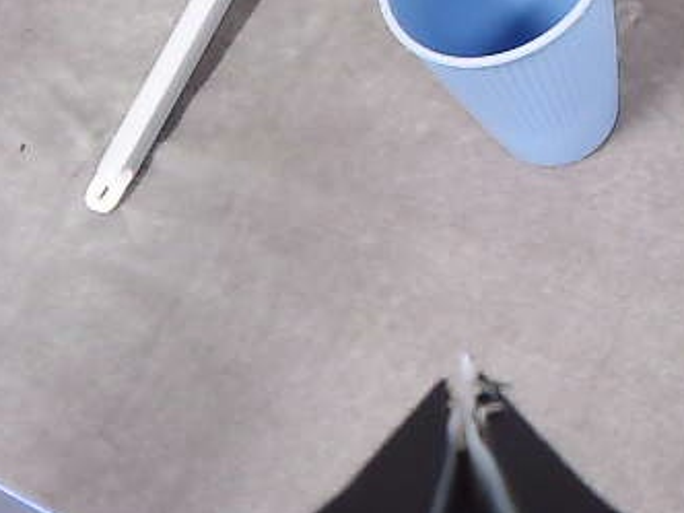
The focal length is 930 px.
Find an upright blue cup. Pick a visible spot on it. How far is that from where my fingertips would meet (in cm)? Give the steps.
Where the fingertips would meet: at (464, 403), depth ≈ 13.4 cm
Upright blue cup: at (514, 11), depth ≈ 39.4 cm
Ahead = object depth - fingertip depth = 39.4 - 13.4 = 26.0 cm
Right of the fingertips ≈ 2.1 cm
Down from the fingertips ≈ -11.6 cm
Total distance = √(ahead² + right² + down²) = √(26.0² + 2.1² + (-11.6)²) = 28.5 cm
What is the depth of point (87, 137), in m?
0.487
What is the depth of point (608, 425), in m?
0.354
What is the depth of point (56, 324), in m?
0.447
